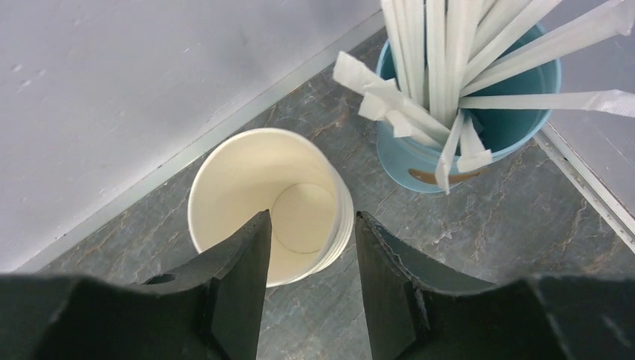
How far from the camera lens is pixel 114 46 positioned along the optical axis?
0.814 ft

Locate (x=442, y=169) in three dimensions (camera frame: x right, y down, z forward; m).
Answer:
(0.057, -0.005, 0.146)

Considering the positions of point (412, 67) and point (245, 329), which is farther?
point (412, 67)

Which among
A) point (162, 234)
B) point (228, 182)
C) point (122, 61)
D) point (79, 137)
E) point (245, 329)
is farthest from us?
point (162, 234)

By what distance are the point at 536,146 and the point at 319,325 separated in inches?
11.26

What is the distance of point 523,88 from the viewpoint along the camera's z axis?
0.714ft

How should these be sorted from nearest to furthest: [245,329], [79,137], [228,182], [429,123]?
[245,329] < [429,123] < [228,182] < [79,137]

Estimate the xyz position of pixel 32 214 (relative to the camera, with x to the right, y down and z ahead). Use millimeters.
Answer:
(-317, 37, 359)

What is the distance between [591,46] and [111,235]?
529 mm

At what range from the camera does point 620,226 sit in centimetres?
29.9

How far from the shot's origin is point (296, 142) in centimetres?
18.3

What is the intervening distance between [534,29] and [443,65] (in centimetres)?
5.3

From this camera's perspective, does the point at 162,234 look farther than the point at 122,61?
Yes

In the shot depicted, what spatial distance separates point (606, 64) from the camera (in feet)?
0.84

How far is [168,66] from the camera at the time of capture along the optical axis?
0.29 m

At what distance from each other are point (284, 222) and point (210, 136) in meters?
0.17

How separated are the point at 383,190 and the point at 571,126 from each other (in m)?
0.19

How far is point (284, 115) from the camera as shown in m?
0.38

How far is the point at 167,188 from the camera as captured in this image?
39.6 centimetres

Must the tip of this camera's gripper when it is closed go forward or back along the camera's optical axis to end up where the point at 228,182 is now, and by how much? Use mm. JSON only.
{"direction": "forward", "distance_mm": 64}

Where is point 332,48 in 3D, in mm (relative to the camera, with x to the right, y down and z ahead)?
(21, -160, 390)

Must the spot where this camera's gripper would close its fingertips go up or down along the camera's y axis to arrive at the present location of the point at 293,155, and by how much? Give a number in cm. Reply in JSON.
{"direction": "up", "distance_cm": 3.3}

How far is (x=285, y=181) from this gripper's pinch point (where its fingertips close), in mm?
124

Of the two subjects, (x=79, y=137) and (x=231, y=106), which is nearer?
(x=79, y=137)

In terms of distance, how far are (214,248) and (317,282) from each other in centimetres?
26.2

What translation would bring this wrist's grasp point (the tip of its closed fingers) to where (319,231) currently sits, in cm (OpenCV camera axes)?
(0.5, 2.7, 13.6)

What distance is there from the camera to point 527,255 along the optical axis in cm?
30.9
